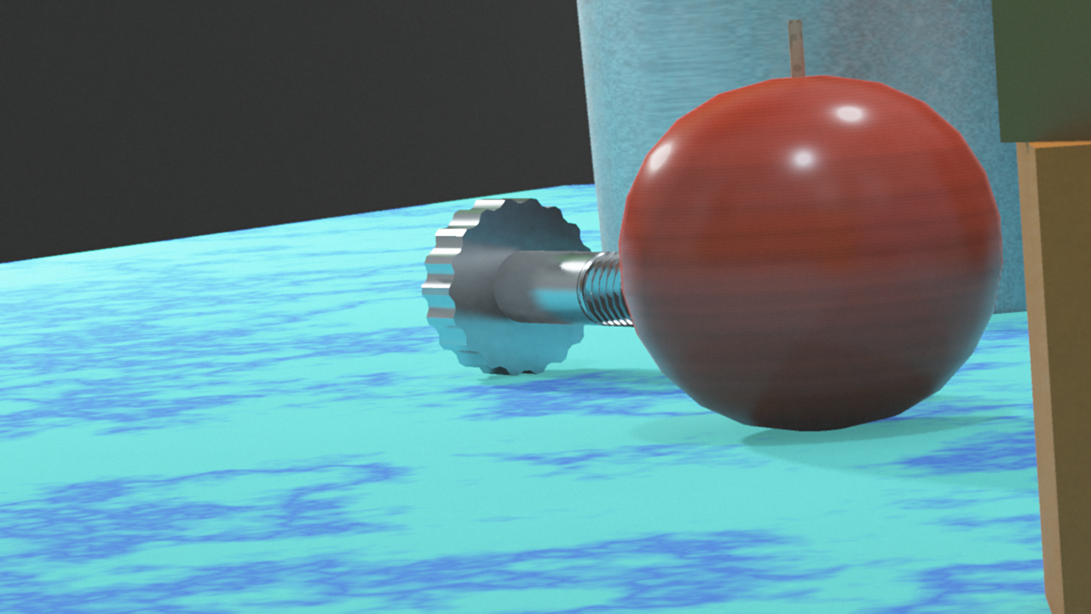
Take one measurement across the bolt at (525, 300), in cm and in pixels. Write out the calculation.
Physical size ≈ 3.9 cm
Edge pixels: (504, 198), (540, 372)
Apparent size = √((540 - 504)² + (372 - 198)²) = 178 px
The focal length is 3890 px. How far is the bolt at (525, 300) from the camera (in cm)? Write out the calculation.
Depth = focal length × physical size / apparent size = 3890 × 3.9 / 178 = 85.2 cm
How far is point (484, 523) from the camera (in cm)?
59.1
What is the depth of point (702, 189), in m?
0.662
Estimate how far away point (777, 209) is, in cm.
65.5
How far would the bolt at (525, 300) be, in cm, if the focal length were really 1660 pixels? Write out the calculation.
Depth = focal length × physical size / apparent size = 1660 × 3.9 / 178 = 36.4 cm
